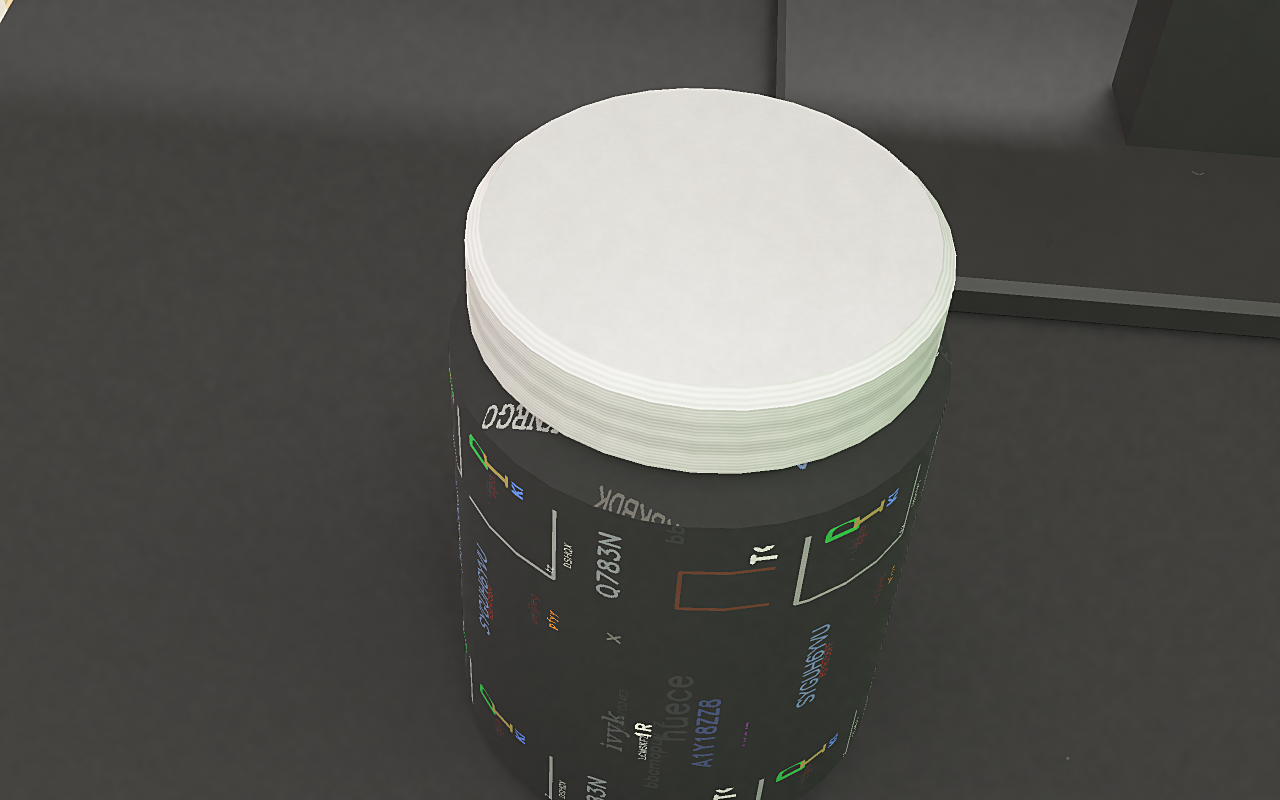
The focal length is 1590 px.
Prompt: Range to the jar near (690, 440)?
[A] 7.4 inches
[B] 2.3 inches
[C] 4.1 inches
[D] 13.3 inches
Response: A

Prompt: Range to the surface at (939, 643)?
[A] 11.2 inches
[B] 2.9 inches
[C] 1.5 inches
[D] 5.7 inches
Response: A

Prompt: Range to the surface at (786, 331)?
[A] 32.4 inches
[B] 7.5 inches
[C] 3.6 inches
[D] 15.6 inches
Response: B

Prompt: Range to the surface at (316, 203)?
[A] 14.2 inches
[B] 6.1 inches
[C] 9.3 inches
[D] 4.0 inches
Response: A

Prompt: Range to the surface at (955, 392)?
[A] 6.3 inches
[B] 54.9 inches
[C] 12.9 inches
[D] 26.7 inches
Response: C

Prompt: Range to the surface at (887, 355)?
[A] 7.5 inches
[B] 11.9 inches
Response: A

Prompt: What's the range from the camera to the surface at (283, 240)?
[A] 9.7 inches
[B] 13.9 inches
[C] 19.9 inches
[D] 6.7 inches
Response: B

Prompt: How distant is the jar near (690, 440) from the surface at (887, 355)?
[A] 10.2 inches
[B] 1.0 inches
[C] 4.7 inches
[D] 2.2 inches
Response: B

